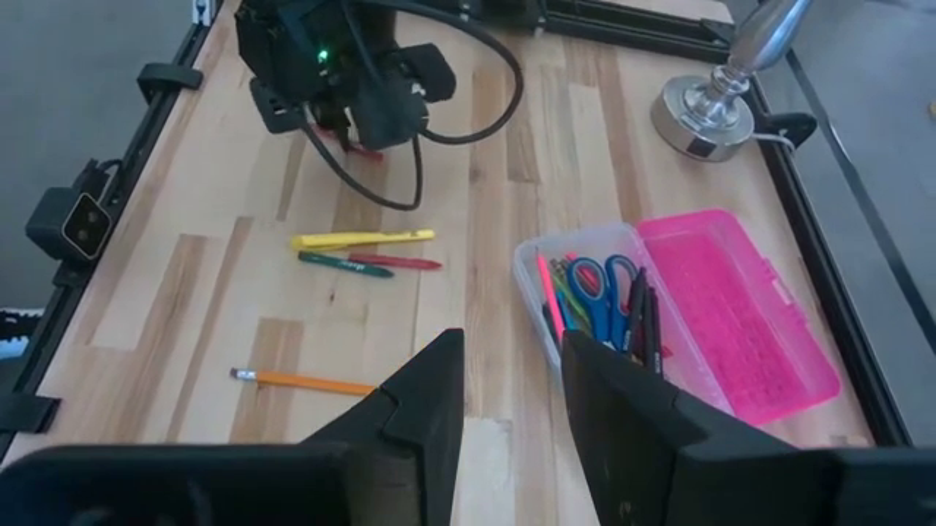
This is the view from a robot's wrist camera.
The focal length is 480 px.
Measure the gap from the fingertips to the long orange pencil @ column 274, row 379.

12.9 in

